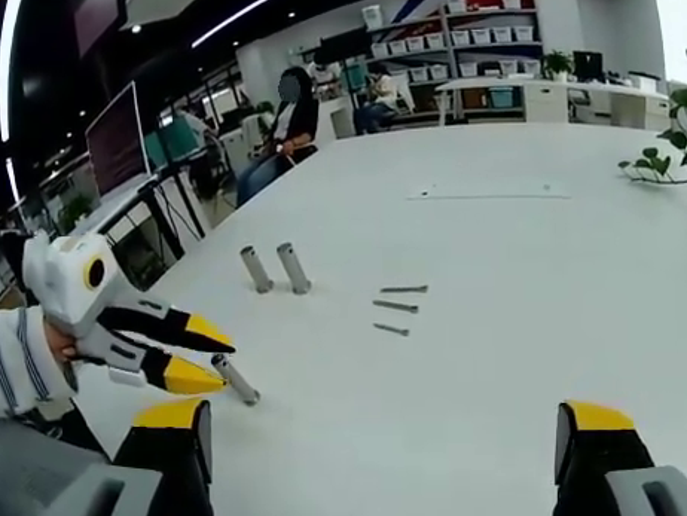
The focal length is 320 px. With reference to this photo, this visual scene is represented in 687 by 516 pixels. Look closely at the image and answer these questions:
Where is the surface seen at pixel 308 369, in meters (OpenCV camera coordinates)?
(-0.034, 0.106, 0.287)

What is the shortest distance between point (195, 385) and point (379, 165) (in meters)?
0.662

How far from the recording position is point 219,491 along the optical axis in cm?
19.3

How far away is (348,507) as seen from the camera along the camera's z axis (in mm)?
167

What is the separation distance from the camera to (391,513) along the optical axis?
156mm

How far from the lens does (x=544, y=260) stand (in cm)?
31.2

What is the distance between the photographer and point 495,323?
0.873 feet

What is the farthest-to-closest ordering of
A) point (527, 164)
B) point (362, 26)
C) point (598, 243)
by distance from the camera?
point (362, 26) > point (527, 164) > point (598, 243)

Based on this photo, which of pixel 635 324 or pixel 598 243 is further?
pixel 598 243

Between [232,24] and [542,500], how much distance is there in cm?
661.4

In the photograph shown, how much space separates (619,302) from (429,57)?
542.2 cm

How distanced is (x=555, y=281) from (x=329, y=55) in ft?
13.522

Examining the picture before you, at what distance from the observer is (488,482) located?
6.03 inches

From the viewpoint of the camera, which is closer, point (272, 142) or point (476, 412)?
point (476, 412)

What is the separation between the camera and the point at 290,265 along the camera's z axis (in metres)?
0.375

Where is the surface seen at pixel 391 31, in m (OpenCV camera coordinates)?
(0.743, -3.898, 4.367)

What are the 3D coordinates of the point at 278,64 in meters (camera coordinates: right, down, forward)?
(-1.345, -3.827, 5.333)

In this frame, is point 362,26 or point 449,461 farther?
point 362,26

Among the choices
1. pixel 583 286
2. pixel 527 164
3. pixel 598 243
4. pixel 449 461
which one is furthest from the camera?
pixel 527 164

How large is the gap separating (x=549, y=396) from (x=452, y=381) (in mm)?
82

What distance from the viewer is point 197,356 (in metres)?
0.346

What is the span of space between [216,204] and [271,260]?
3.546m

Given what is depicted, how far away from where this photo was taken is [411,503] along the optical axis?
0.159 meters
